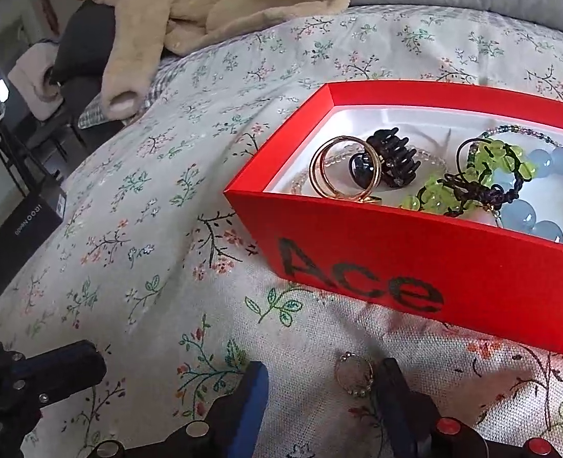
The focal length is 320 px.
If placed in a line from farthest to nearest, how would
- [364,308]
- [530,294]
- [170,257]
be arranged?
[170,257], [364,308], [530,294]

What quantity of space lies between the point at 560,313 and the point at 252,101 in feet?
1.11

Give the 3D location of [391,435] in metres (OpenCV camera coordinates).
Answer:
(0.030, 0.057, 0.071)

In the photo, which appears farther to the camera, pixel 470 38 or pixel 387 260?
pixel 470 38

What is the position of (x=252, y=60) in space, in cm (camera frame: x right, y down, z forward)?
(-5.2, -26.7, 44.6)

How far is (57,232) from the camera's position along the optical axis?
293 millimetres

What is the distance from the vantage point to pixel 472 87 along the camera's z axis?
0.12m

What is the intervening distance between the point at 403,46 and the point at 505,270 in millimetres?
336

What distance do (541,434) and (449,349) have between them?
4.5 centimetres

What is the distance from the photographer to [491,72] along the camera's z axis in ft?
0.81

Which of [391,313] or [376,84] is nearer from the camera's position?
[391,313]

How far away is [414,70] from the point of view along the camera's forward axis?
11.41 inches

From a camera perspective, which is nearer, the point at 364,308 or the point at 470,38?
the point at 364,308

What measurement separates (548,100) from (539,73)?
0.731 ft

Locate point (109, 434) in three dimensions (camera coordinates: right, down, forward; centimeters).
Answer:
(-9.1, 9.5, 11.6)

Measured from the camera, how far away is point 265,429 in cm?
10.3

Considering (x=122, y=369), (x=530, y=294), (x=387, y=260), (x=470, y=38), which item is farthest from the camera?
(x=470, y=38)

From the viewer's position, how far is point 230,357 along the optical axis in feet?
0.41

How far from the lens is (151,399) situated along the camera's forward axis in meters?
0.12

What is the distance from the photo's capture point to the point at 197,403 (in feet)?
0.38

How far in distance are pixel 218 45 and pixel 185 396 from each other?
634 mm

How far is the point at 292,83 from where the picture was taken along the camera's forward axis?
13.91 inches

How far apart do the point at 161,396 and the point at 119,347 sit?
4.8cm
